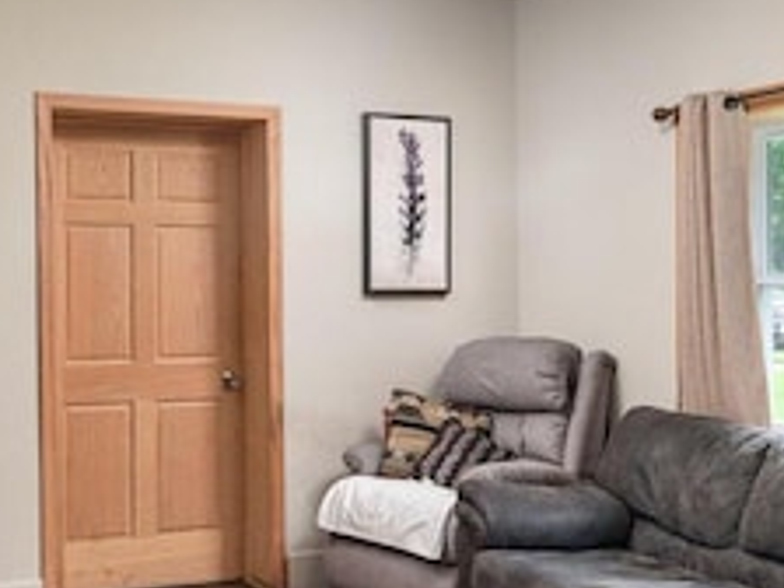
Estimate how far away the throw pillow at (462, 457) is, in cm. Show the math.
Edges: (416, 478), (492, 431)
Actual size ≈ 37.1 cm
Size in pixels = √((492 − 416)² + (478 − 431)²) = 89 px
Focal length ≈ 1210 px
Depth = focal length × actual size / size in pixels = 1210 × 37.1 / 89 = 504.4 cm
